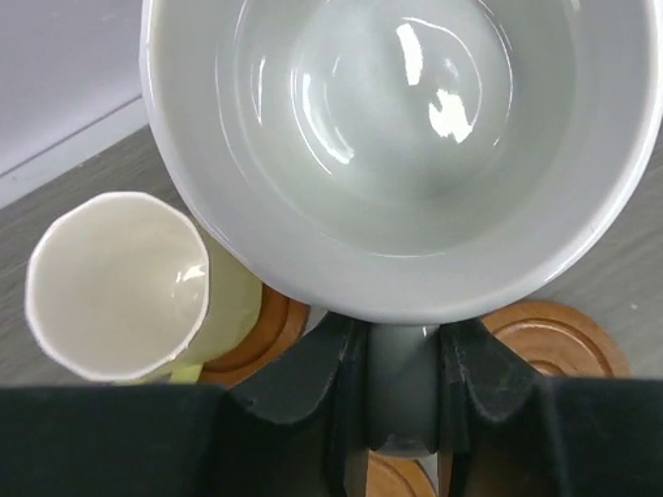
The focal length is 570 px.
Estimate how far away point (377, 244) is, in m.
0.110
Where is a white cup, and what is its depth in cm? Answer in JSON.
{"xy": [144, 296], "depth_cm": 27.9}
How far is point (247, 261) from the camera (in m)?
0.097
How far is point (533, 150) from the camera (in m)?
0.112
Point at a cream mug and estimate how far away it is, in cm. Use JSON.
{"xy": [405, 73], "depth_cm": 12.1}
